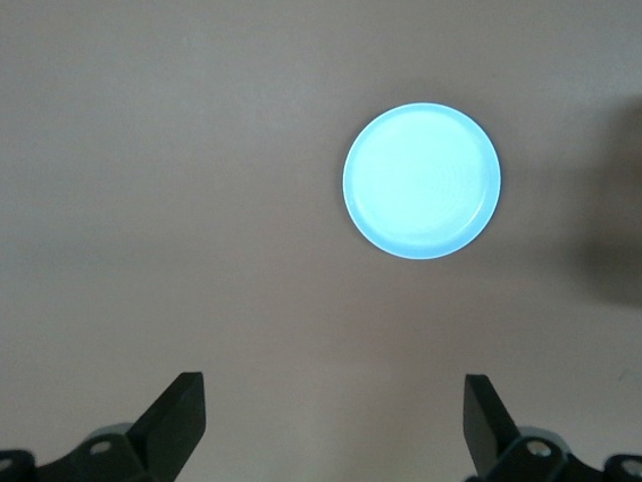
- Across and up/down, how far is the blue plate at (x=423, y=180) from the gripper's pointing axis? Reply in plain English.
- Aligning the claw with the blue plate at (x=423, y=180) in the gripper frame takes 8.4 centimeters right and 9.2 centimeters up.
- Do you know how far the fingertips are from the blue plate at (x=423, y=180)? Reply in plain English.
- The blue plate at (x=423, y=180) is located 39.6 centimeters from the end effector's fingertips.
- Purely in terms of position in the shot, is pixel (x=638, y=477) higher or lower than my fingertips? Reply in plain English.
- Pixel (x=638, y=477) is lower in the shot.
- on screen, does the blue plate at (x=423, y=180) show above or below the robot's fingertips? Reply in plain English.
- The blue plate at (x=423, y=180) appears above the robot's fingertips in the image.
